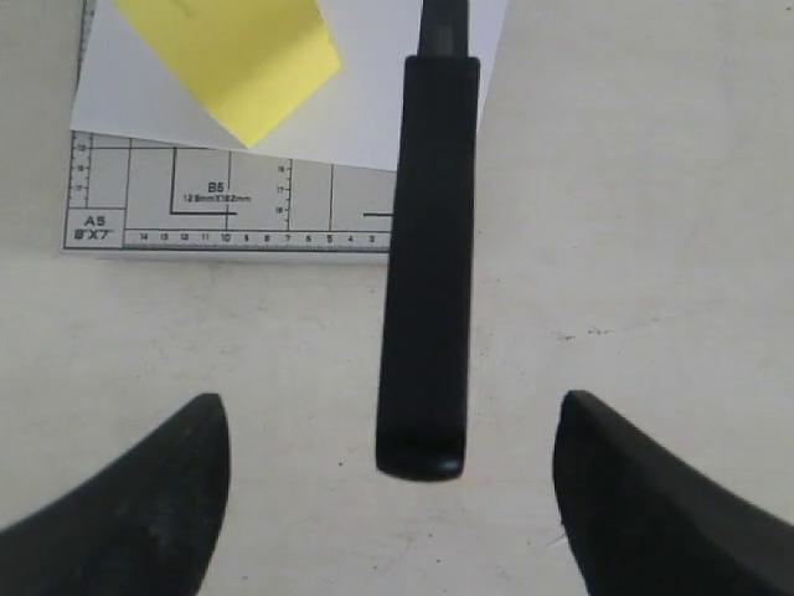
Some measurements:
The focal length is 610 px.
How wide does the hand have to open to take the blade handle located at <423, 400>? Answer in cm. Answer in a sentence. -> The blade handle located at <423, 400> has a width of 1.8 centimetres.
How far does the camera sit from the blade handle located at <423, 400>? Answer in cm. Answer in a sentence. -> In camera coordinates, the blade handle located at <423, 400> has a depth of 12.2 centimetres.
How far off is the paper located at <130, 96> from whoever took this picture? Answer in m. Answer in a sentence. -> From the lens, the paper located at <130, 96> is about 0.309 metres away.
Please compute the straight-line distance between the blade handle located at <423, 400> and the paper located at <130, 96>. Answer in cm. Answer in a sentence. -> Measured in 3D, the distance from the blade handle located at <423, 400> to the paper located at <130, 96> is 25.9 centimetres.
